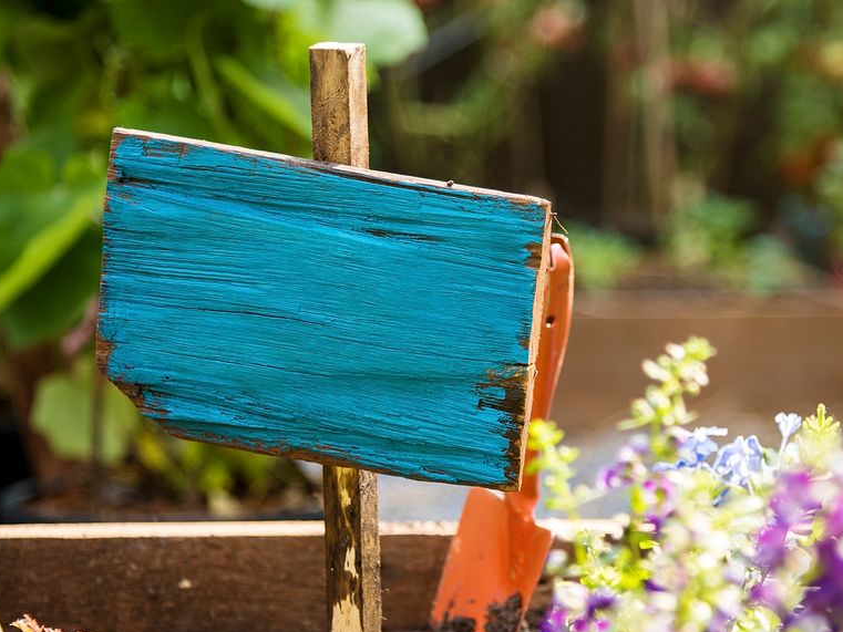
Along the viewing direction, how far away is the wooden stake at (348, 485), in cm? Approximately 104.2 cm.
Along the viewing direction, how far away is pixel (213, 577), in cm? Approximately 123.3 cm.
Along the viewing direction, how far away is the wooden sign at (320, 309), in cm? Approximately 97.5 cm.
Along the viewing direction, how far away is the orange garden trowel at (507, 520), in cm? Approximately 119.5 cm.
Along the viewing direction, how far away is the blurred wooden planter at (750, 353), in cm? Approximately 277.4 cm.
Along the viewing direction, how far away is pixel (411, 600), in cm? Approximately 125.9 cm.
